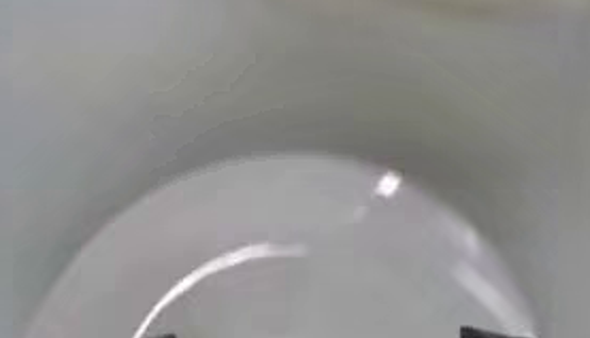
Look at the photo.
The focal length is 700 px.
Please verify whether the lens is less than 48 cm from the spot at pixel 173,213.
Yes
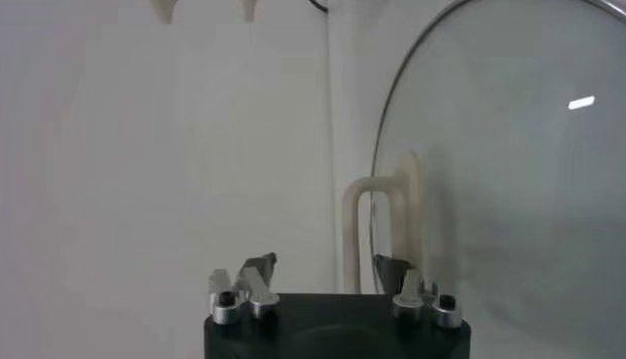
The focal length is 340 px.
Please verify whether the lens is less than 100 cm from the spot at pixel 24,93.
Yes
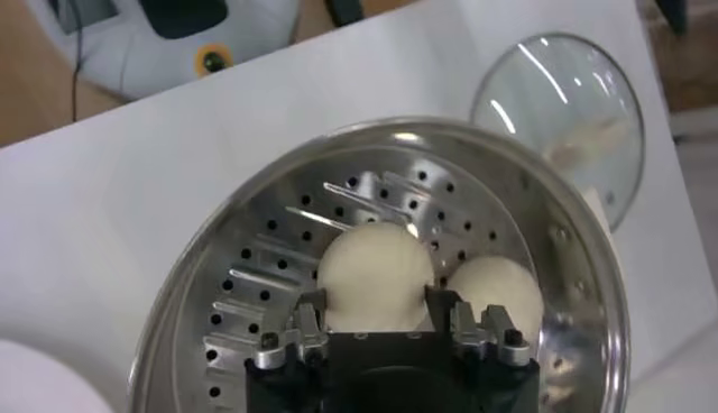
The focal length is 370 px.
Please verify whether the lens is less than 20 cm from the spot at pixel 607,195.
No
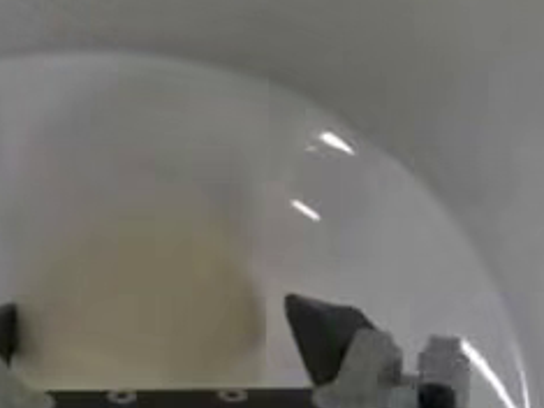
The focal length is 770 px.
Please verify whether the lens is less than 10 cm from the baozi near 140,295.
No
